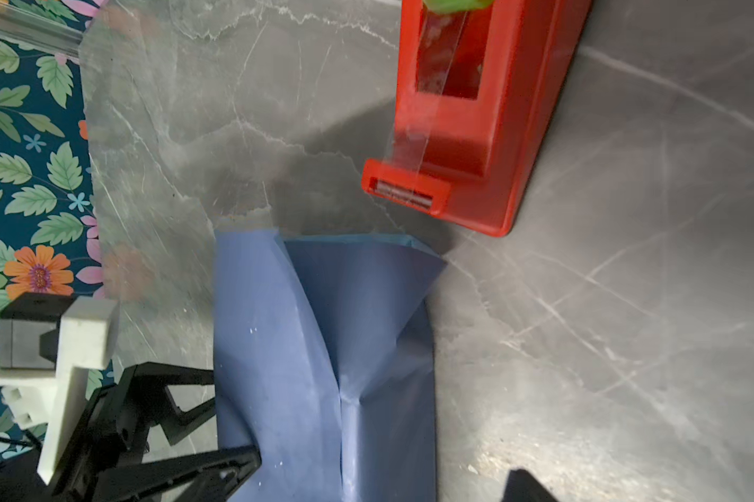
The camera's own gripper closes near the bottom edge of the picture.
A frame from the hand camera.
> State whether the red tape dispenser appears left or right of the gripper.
right
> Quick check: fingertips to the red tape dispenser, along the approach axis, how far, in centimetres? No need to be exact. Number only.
9
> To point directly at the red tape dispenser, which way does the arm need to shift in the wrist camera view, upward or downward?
up
